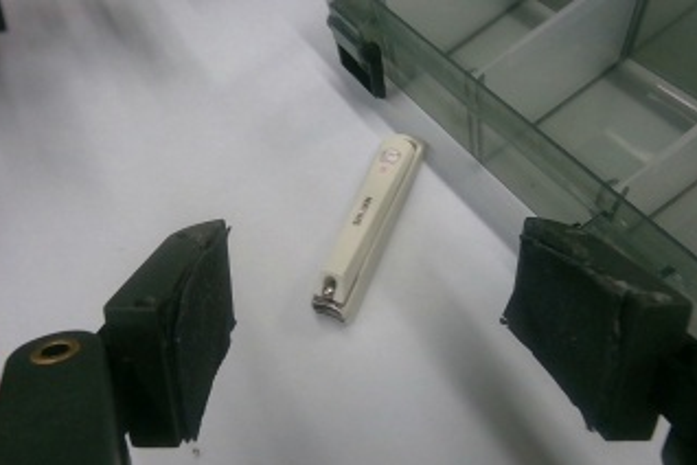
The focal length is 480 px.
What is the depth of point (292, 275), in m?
0.168
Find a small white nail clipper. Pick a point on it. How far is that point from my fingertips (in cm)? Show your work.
Where the fingertips would meet: pixel (376, 290), depth ≈ 11.2 cm
Small white nail clipper: pixel (369, 227), depth ≈ 15.2 cm
Forward = object depth - fingertip depth = 15.2 - 11.2 = 4.0 cm
Right of the fingertips ≈ 0.1 cm
Down from the fingertips ≈ -1.8 cm
Straight-line distance = √(forward² + right² + down²) = √(4.0² + 0.1² + (-1.8)²) = 4.4 cm
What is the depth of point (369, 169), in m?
0.163
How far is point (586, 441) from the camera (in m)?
0.124
